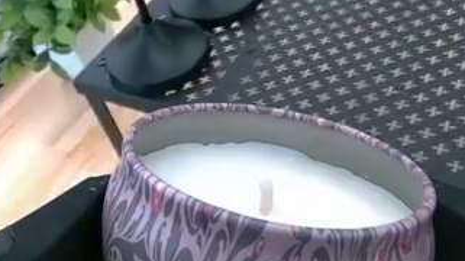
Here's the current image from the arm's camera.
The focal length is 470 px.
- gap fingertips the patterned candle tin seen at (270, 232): 4.2 centimetres.
